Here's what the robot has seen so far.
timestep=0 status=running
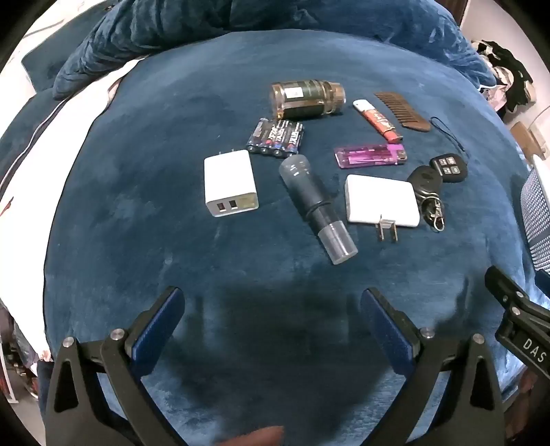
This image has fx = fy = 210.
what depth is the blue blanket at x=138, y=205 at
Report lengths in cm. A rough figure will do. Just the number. 18
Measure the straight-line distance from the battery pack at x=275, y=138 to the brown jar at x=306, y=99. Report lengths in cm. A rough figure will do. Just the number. 6
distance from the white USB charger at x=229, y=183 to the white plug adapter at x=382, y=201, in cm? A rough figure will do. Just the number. 12
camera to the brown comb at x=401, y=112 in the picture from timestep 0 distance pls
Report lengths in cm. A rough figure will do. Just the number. 22
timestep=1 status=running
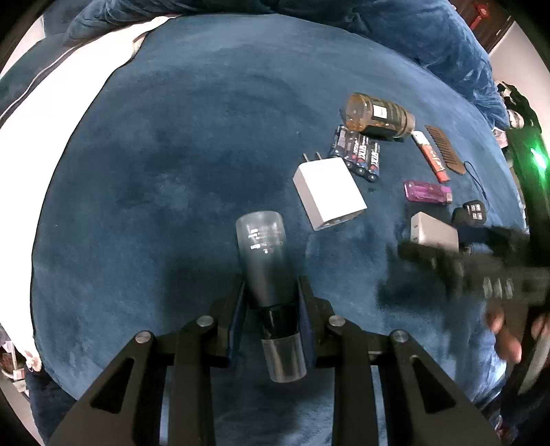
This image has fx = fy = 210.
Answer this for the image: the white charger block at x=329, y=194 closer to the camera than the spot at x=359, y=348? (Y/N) N
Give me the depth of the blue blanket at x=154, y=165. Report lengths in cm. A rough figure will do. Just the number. 15
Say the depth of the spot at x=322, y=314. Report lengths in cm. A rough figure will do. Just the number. 8
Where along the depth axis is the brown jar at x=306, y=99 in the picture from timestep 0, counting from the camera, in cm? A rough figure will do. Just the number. 20
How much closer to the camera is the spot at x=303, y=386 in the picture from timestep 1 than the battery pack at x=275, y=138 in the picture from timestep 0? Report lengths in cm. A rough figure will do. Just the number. 8
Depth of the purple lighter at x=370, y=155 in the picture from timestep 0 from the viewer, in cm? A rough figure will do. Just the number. 18
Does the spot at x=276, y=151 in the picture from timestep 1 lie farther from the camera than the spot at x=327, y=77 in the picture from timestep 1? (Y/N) N
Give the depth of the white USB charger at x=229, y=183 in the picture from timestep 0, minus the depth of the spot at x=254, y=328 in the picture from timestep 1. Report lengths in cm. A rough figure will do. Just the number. 3
